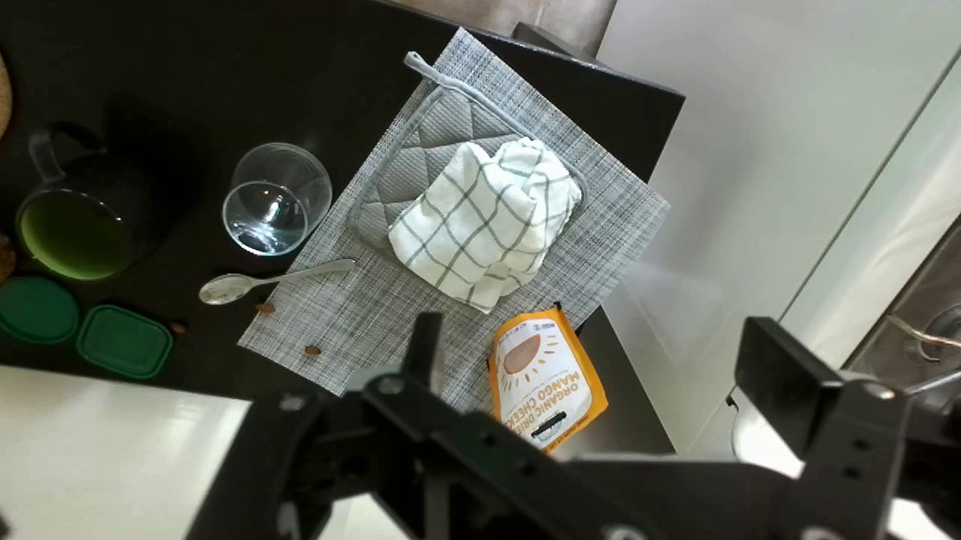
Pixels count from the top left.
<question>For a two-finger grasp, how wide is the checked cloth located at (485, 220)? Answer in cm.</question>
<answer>Probably around 18.5 cm.</answer>
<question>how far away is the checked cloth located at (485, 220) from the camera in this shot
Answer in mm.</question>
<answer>Around 528 mm.</answer>
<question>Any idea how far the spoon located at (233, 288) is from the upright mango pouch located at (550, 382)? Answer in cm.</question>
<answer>About 36.3 cm.</answer>
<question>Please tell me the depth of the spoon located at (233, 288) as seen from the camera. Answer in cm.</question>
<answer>That's 61.1 cm.</answer>
